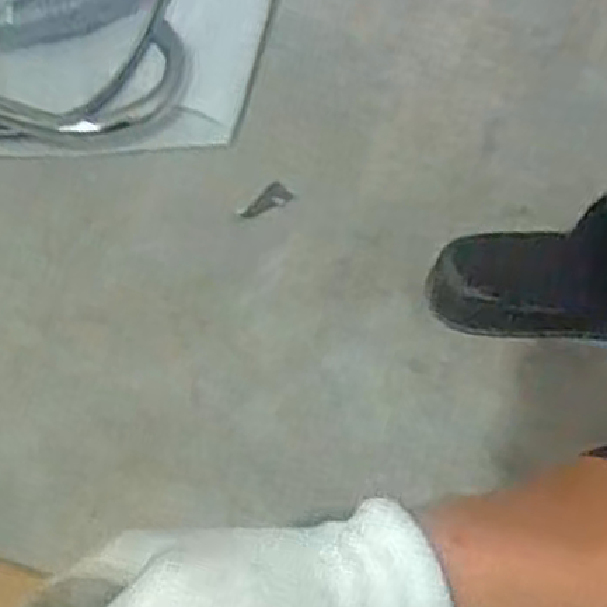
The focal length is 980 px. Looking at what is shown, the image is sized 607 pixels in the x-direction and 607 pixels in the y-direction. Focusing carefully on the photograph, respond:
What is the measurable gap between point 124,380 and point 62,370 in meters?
0.049

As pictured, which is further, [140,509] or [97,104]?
[97,104]

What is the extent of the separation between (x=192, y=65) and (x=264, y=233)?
17.7cm

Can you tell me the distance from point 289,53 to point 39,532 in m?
0.478

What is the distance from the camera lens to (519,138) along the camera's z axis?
886 millimetres

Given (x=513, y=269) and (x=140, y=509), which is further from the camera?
(x=513, y=269)

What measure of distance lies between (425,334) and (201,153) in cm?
24.9

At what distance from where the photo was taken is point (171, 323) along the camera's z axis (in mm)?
783

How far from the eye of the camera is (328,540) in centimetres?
30.1

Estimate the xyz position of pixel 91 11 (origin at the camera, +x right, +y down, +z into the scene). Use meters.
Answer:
(-0.194, -0.263, 0.932)

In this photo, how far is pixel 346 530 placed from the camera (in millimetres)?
306

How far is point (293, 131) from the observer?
0.874 meters

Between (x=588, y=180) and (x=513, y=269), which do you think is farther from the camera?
(x=588, y=180)

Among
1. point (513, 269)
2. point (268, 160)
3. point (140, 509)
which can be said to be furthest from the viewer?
point (268, 160)

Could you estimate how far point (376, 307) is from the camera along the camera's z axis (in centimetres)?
79.8

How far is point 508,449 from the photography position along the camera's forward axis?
726 millimetres

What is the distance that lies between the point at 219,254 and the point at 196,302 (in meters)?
0.048

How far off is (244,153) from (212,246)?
0.298 ft

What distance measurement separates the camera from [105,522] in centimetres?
68.2

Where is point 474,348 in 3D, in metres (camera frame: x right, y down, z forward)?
(0.134, 0.036, 0.778)

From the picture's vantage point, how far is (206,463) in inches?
28.07

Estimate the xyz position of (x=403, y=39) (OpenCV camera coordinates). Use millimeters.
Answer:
(88, -234, 931)

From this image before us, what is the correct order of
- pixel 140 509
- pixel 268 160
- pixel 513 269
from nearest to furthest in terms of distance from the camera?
pixel 140 509, pixel 513 269, pixel 268 160
